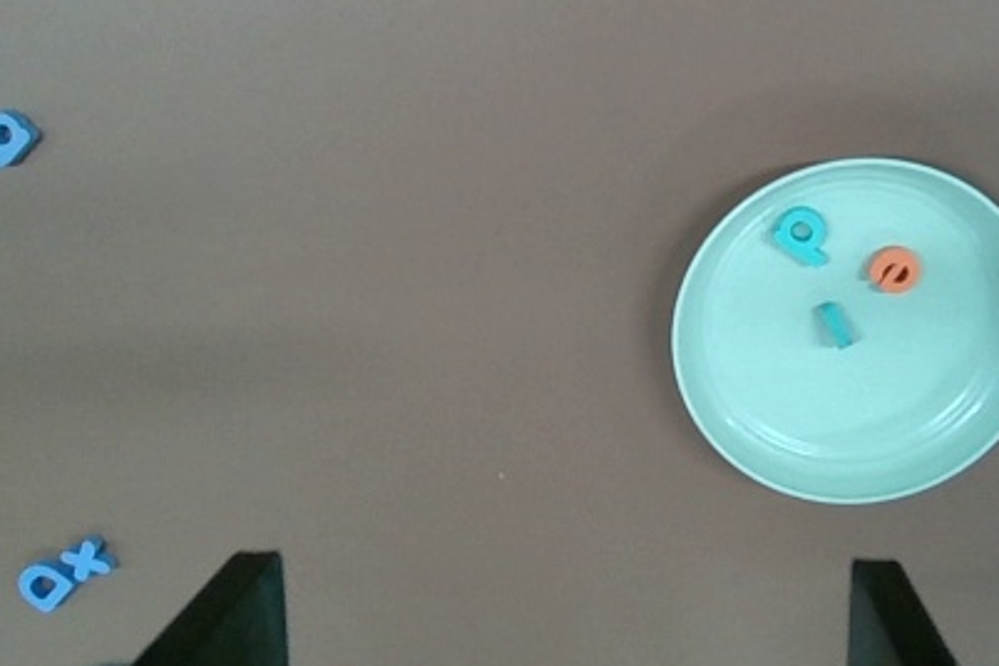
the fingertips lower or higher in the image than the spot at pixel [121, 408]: lower
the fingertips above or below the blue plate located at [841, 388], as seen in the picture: below
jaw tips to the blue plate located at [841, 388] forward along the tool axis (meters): 0.370
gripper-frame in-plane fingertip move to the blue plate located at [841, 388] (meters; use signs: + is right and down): [+0.127, +0.073]
